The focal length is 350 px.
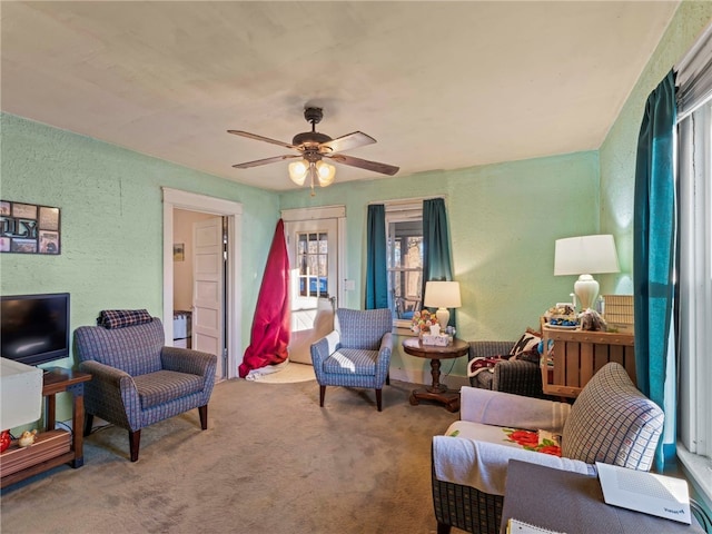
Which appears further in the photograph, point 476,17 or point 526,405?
point 526,405

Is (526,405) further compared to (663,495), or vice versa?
(526,405)

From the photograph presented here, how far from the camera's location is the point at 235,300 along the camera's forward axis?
14.0ft

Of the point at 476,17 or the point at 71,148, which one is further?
the point at 71,148

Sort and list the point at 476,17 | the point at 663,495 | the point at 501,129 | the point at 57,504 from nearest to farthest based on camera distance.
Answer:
the point at 663,495
the point at 476,17
the point at 57,504
the point at 501,129

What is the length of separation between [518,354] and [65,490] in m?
3.15

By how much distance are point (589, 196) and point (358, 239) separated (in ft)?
7.97

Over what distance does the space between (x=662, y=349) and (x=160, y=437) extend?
3.18 metres

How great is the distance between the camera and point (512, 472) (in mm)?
1197

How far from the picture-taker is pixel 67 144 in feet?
8.86

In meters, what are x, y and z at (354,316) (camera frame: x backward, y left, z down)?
(-3.91, 0.02, 0.55)

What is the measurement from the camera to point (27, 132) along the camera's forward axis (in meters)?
2.49

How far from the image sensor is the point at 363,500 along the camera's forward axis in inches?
78.5

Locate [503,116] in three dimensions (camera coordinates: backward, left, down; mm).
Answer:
(-2459, -1030, -1053)

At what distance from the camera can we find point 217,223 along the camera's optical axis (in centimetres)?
431

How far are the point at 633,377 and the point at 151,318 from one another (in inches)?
139

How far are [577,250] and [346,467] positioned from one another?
83.0 inches

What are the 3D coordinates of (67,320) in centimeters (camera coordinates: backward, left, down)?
(-262, 215, 40)

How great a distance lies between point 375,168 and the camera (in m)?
2.34

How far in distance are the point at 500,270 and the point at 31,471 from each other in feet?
12.8

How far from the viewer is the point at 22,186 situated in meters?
2.47

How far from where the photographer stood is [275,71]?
1868 millimetres

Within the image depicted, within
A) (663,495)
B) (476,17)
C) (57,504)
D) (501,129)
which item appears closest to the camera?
(663,495)
